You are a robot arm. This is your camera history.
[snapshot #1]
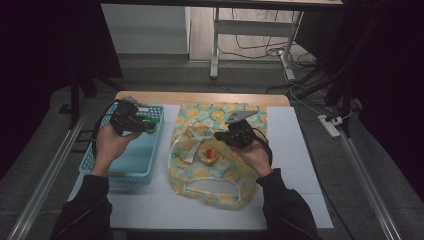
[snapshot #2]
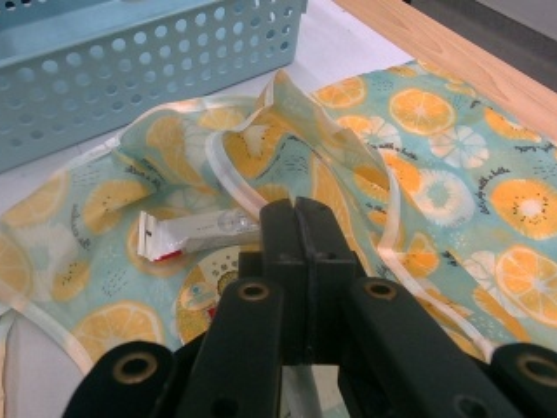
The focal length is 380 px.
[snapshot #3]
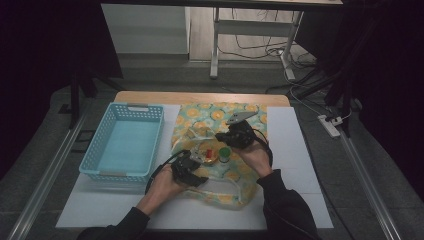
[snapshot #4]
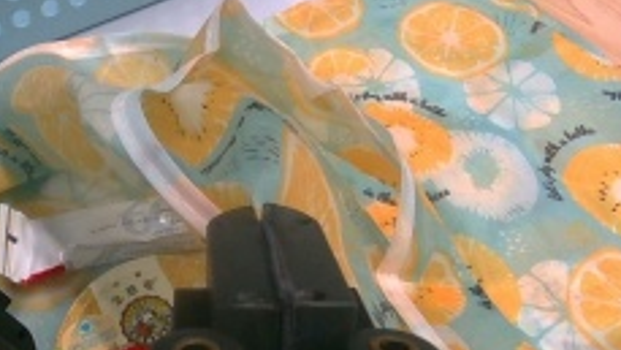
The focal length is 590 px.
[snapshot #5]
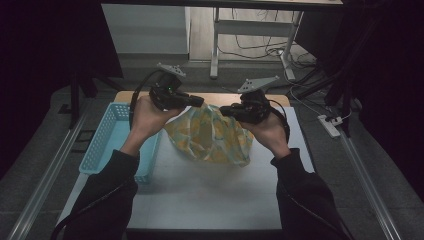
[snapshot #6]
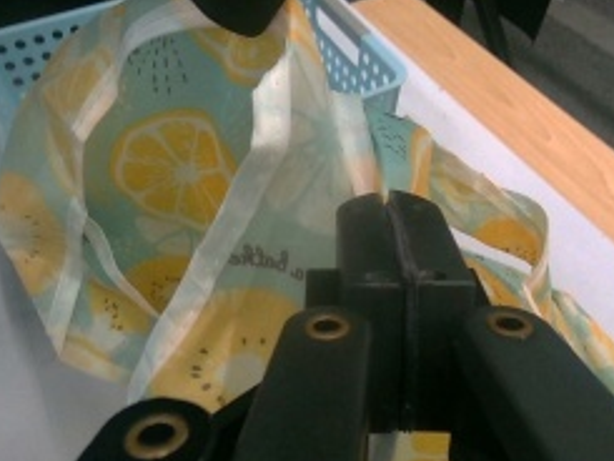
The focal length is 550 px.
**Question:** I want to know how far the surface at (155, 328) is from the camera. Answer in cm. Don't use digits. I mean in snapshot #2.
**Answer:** twenty-one centimetres

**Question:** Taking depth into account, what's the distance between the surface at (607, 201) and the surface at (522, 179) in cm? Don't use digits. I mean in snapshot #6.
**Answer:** eight centimetres

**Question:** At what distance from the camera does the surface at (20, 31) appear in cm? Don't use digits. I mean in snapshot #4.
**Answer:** twenty-seven centimetres

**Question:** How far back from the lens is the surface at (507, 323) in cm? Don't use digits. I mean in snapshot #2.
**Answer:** twenty-two centimetres

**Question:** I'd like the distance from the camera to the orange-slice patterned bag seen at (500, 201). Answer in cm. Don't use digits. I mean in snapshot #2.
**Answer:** twenty-six centimetres

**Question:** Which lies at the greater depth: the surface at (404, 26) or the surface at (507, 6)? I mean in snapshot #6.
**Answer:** the surface at (507, 6)

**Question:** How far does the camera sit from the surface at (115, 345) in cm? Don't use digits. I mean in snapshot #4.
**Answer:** eighteen centimetres

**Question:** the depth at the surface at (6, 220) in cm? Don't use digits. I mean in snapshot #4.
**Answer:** twenty-one centimetres

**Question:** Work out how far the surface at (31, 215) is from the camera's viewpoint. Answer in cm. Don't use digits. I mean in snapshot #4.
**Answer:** twenty-two centimetres

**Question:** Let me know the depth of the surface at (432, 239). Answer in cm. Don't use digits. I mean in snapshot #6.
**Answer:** nine centimetres

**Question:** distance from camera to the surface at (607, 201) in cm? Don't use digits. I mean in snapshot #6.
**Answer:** forty-four centimetres

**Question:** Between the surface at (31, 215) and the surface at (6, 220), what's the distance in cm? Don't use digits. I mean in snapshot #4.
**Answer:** one centimetre

